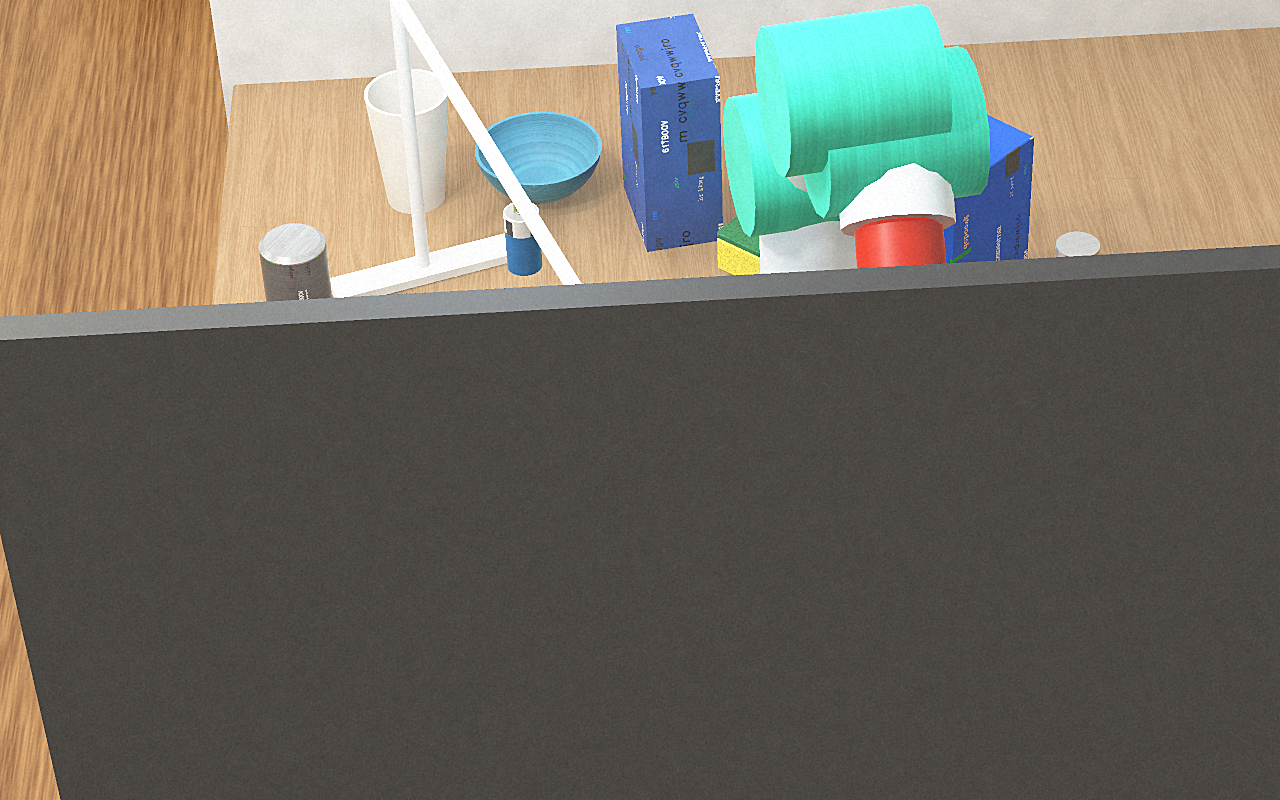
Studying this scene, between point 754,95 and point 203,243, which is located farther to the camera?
point 203,243

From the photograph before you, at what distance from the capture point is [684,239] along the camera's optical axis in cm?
262.6

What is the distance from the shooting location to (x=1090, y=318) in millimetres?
1621

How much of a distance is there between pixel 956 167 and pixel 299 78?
0.851 metres

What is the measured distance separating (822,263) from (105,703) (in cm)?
82.7

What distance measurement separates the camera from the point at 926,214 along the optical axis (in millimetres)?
2194

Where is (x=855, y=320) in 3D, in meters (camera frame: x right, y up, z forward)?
(0.113, 0.042, 1.615)

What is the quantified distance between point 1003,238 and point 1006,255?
0.021m

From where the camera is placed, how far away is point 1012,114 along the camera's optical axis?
108.90 inches

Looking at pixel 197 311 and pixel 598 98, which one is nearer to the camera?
pixel 197 311

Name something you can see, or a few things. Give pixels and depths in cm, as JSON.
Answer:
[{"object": "cup", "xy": [393, 136], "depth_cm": 262.0}, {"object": "bowl", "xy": [544, 154], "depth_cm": 272.7}]

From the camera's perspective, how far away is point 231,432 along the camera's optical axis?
5.392 feet

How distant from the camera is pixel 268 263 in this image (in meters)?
2.423

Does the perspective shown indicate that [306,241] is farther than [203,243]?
No

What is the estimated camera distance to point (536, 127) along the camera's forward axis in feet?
8.942

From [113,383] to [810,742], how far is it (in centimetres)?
47.6

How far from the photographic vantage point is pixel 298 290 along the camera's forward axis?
243.2 cm

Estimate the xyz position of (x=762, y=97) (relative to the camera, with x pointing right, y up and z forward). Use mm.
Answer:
(89, 220, 2241)
